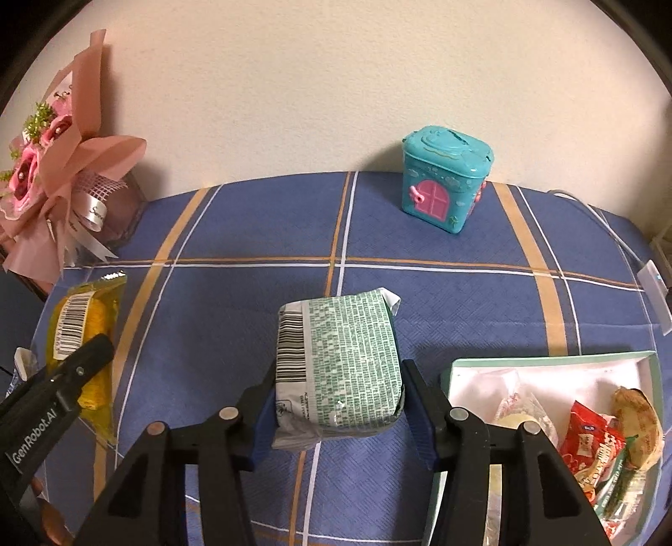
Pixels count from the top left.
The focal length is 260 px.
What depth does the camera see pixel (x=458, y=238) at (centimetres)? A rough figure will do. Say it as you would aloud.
Twenty-four centimetres.
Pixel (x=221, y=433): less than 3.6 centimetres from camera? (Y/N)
N.
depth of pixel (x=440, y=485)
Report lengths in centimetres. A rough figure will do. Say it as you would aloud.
Twelve centimetres.
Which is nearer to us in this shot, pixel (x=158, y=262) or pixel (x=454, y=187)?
Pixel (x=454, y=187).
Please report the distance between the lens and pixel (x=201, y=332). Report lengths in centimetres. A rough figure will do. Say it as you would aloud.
Twenty-one centimetres.
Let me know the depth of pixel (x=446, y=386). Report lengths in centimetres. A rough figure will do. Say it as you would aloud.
Fifteen centimetres.
